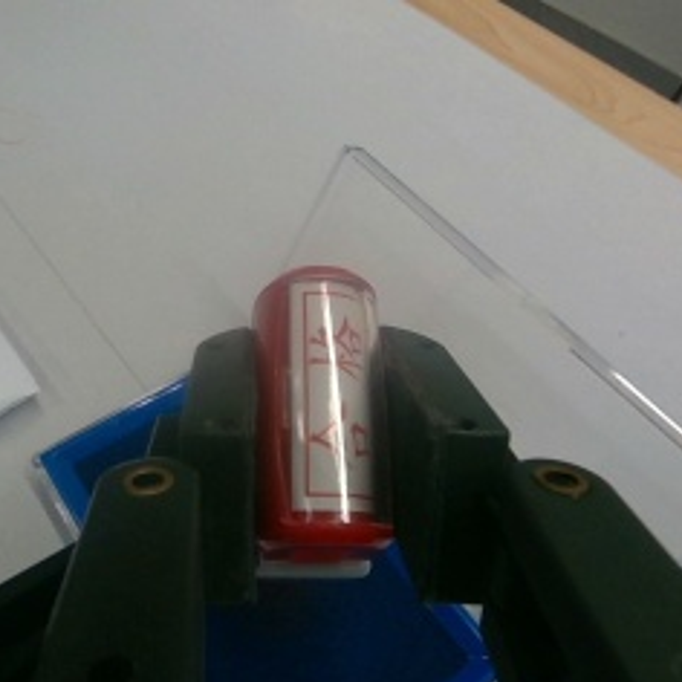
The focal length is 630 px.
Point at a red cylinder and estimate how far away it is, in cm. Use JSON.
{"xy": [322, 524], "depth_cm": 8.6}
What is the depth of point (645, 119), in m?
0.397
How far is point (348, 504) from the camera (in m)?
0.087
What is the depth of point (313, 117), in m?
0.342
